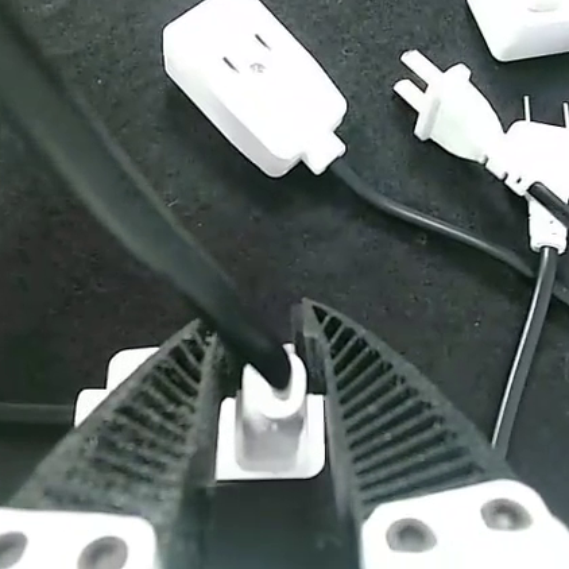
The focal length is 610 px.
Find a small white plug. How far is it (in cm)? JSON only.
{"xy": [457, 117], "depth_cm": 17.2}
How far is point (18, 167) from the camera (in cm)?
17.3
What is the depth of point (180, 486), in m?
0.08
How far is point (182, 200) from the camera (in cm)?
17.4
